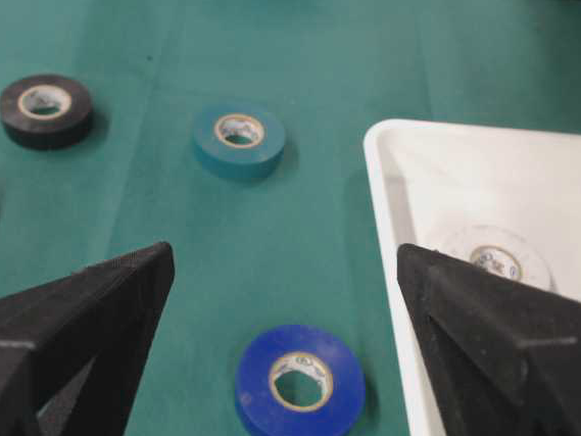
What's the 3D distance point column 462, row 413 to point column 326, row 95?
18.2 inches
If you measured from the camera, how much farther would point column 326, row 95 be than point column 23, row 330?
18.2 inches
Which is farther away in this picture, point column 514, row 82 or point column 462, row 413?
Point column 514, row 82
i need the depth for point column 470, row 122
22.2 inches
What's the depth to point column 54, row 291?
4.5 inches
Estimate depth: point column 244, row 305.
16.1 inches
